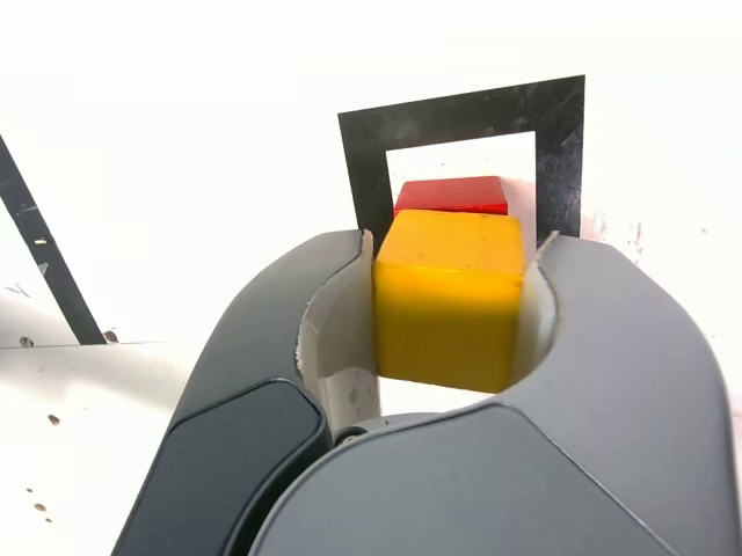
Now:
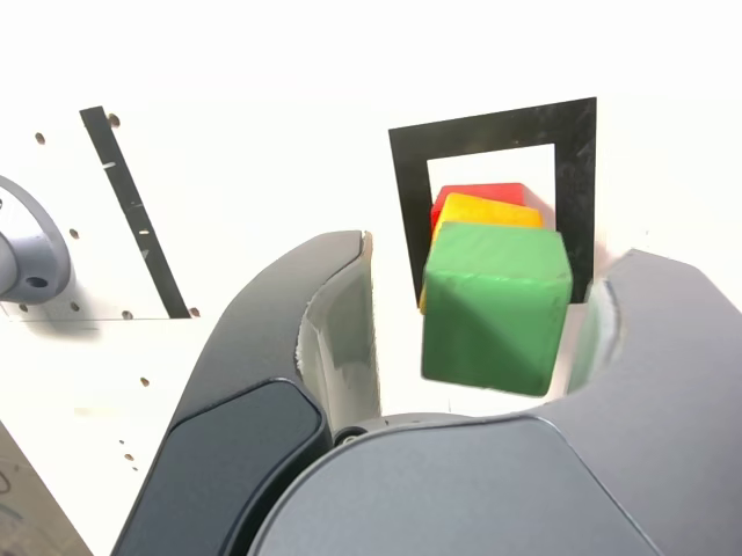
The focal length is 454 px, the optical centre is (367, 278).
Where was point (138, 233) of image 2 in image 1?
[33, 243]
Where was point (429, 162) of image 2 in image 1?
[388, 154]
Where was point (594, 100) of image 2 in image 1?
[582, 78]
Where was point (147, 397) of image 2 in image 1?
[59, 437]
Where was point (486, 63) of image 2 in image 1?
[455, 32]
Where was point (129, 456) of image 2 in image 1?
[40, 507]
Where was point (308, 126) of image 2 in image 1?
[240, 110]
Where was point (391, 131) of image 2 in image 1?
[341, 116]
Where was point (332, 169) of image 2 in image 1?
[270, 163]
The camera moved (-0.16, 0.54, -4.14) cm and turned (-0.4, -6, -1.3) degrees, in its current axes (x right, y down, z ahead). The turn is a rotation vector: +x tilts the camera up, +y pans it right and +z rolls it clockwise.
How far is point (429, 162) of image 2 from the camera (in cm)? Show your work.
Match in image 1: (388, 154)
Lens distortion: small
Without the rotation = (388, 154) rotated by (0.4, 6, 1.3) degrees = (439, 150)
Disparity in y = 150 − 162 = -12 px
Pixels from centre = 150 − 278 = -128 px
Depth = (focal length × move down − pixels from centre × move ahead) / disparity = (454 × 0.54 − (-128) × (-4.14)) / (-12) = (245.16 − 529.92) / (-12) = -284.76 / (-12) = 23.7 cm
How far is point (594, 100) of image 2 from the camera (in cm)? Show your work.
Match in image 1: (582, 78)
Lens distortion: small
Without the rotation = (582, 78) rotated by (0.4, 6, 1.3) degrees = (649, 68)
Disparity in x = 649 − 594 = 55 px
Pixels from centre = 649 − 367 = 282 px
Depth = (focal length × move right − pixels from centre × move ahead) / disparity = (454 × (-0.16) − 282 × (-4.14)) / 55 = (-72.64 − (-1167.48)) / 55 = 1094.84 / 55 = 19.9 cm
